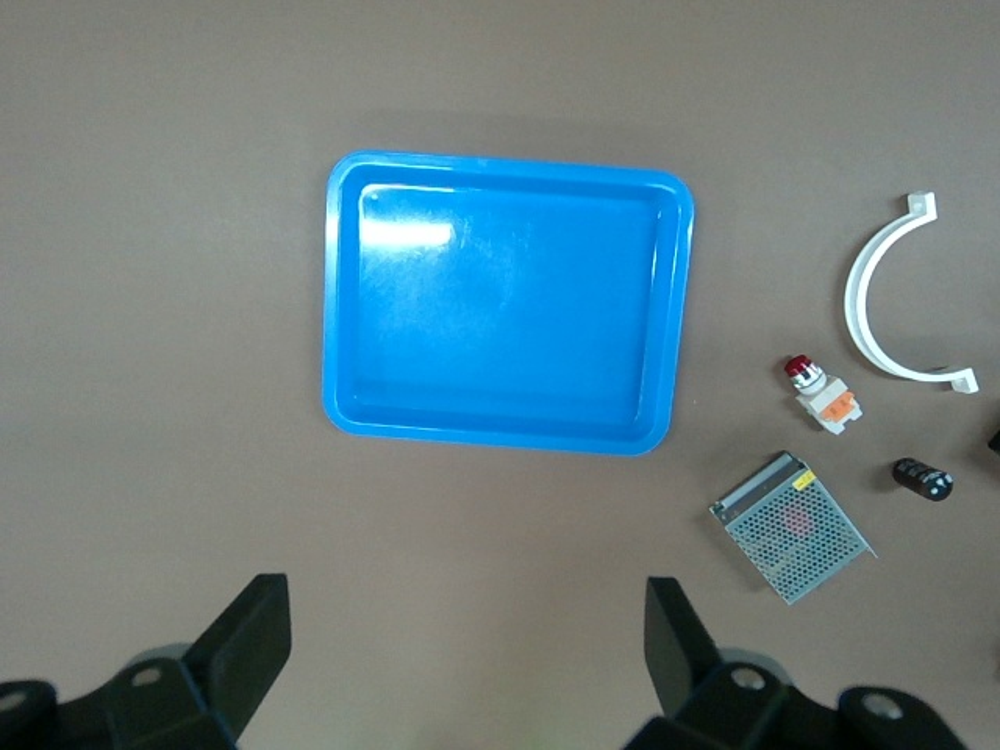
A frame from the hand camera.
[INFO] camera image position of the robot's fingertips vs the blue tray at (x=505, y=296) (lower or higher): lower
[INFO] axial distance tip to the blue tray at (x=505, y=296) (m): 0.44
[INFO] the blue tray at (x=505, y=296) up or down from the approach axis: up
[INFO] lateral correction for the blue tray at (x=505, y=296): right
